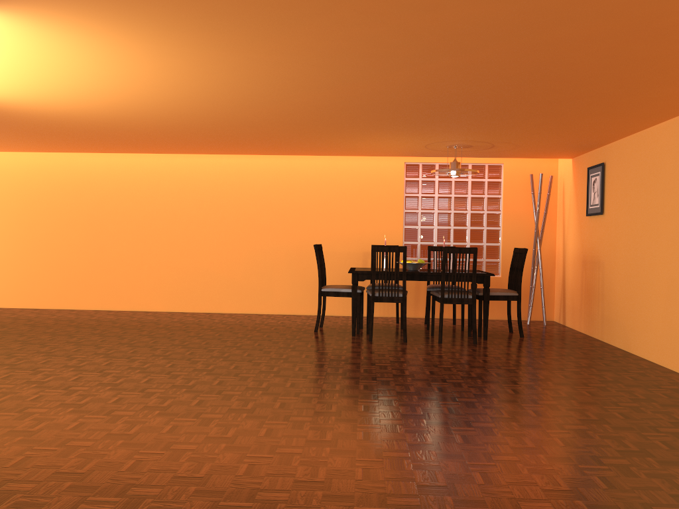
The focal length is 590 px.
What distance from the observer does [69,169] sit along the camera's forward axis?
21.8ft

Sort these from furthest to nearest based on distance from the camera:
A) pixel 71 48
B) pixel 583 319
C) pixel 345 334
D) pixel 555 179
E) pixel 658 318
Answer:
1. pixel 555 179
2. pixel 583 319
3. pixel 345 334
4. pixel 658 318
5. pixel 71 48

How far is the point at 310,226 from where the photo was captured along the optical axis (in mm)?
6540

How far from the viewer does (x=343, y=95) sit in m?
3.57

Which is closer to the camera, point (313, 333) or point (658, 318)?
point (658, 318)

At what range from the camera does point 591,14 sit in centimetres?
225

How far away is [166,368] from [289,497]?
206cm

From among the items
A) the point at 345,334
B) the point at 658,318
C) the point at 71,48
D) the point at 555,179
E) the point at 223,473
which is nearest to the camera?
the point at 223,473

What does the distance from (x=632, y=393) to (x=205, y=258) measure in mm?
4608

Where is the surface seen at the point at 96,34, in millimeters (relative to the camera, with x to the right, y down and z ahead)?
(-1061, -963, 2568)

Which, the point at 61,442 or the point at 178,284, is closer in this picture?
the point at 61,442

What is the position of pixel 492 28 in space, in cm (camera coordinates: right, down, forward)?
(63, -93, 242)

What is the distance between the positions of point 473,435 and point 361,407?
61cm

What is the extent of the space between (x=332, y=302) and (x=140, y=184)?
8.29ft

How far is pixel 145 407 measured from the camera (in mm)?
2862

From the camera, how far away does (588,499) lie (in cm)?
192

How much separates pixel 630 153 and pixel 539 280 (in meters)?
2.09

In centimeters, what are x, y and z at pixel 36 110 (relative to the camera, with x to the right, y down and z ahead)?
(-214, -102, 415)

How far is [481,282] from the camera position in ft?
16.7

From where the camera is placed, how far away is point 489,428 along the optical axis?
2.64m

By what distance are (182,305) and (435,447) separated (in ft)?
15.6

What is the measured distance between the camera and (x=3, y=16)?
238 centimetres

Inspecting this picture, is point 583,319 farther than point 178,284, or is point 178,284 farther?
point 178,284
